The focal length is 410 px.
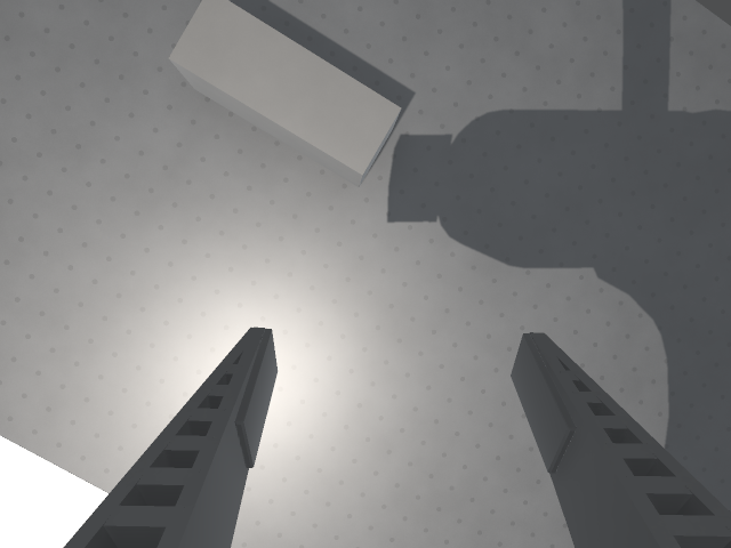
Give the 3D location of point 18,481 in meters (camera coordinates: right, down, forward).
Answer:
(-0.809, 0.484, 0.953)

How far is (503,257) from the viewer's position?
0.31 m

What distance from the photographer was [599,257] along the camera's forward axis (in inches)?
12.48

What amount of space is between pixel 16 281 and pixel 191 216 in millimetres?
130

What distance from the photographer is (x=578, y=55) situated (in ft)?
1.01

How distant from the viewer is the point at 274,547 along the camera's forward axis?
1.013 ft

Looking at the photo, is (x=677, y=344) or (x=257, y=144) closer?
(x=257, y=144)

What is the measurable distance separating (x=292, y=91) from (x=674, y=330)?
337mm

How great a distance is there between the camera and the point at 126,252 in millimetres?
293

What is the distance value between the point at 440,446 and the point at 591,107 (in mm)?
284

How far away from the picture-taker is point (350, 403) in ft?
1.01

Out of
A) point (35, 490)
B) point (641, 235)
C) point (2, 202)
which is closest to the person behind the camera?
point (2, 202)

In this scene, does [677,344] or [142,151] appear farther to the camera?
[677,344]

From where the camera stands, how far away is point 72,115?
0.940 feet

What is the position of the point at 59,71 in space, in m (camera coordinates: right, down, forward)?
(-0.213, -0.141, 0.285)

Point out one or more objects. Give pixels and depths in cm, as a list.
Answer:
- block (283, 89): 25.1 cm

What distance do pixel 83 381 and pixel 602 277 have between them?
1.296 ft

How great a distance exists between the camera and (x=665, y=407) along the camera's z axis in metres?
0.33
